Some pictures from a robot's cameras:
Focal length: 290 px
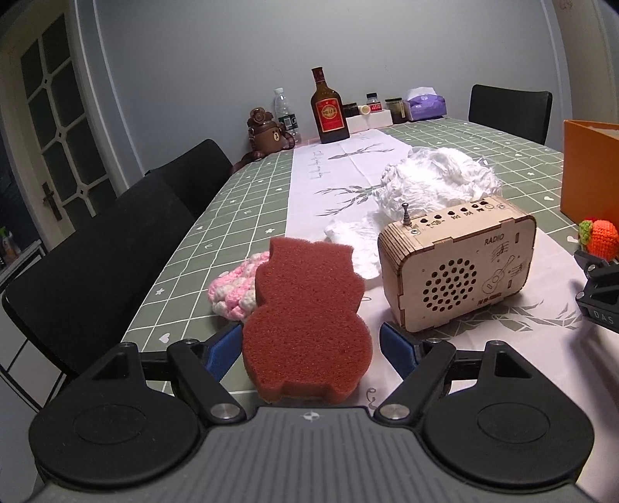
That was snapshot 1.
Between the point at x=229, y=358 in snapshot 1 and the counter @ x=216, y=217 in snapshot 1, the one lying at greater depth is the counter @ x=216, y=217 in snapshot 1.
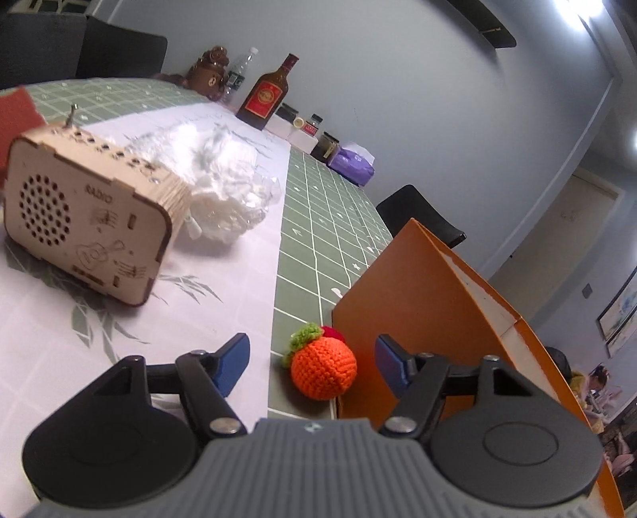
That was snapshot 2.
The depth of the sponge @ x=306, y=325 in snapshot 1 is 16.0 cm.
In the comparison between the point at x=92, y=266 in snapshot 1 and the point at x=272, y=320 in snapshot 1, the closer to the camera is the point at x=272, y=320 in snapshot 1.
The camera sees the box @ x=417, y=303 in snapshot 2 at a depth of 18.1 cm.
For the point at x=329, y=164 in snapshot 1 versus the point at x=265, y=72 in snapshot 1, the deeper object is the point at x=265, y=72 in snapshot 1.
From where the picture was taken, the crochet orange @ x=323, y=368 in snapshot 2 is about 17.0 cm away.
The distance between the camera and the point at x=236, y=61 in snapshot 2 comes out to 82.8 cm.
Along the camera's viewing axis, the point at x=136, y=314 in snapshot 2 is 15.3 cm out.
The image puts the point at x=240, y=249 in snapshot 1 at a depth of 38.4 cm.
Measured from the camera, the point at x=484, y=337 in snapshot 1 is 17.2 cm away.
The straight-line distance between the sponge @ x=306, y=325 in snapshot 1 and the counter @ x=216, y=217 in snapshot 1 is 42.7 cm.
